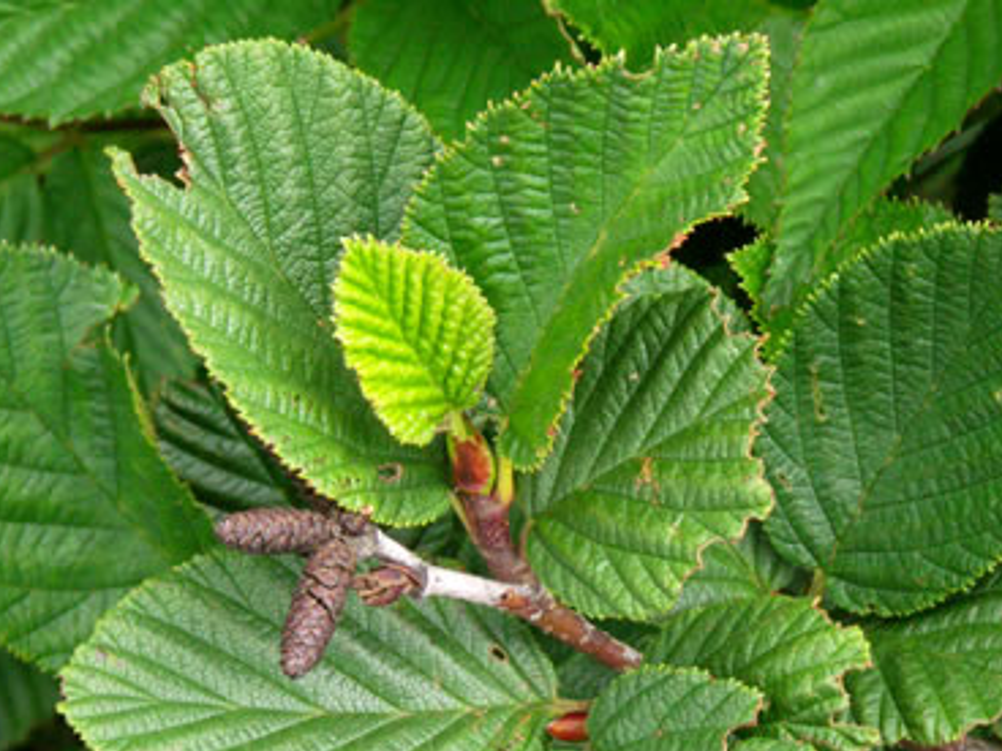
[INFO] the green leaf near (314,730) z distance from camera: 289mm
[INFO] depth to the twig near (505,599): 285mm
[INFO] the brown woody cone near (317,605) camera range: 264mm
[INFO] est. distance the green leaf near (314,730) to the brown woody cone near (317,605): 31mm
